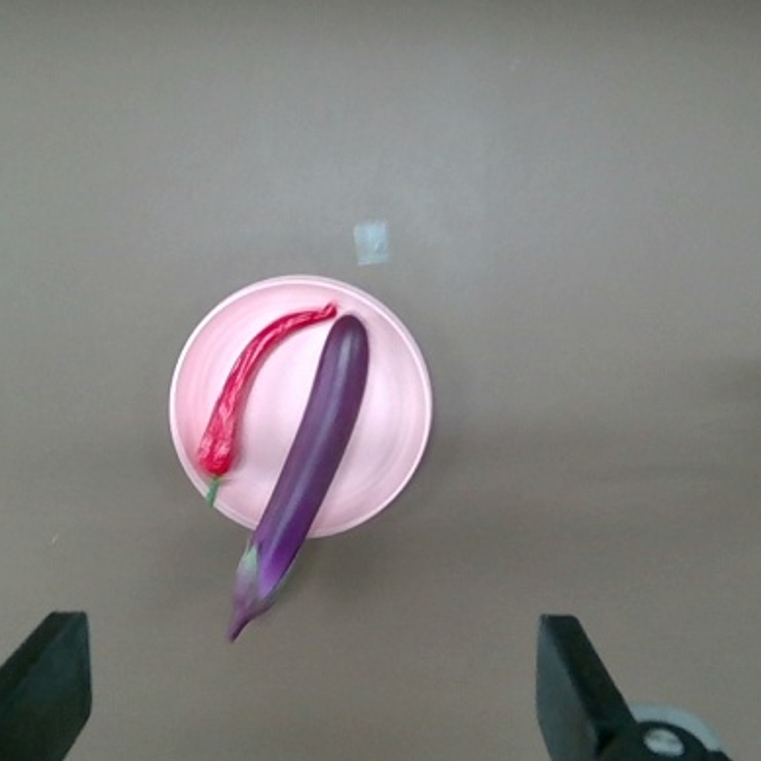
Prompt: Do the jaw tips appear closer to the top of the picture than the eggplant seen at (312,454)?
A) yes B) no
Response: B

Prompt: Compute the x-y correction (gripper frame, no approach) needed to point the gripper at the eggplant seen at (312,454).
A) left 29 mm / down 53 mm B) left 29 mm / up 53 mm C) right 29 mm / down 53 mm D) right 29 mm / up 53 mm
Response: A

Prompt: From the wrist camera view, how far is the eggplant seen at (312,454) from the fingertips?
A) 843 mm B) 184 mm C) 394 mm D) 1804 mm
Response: C

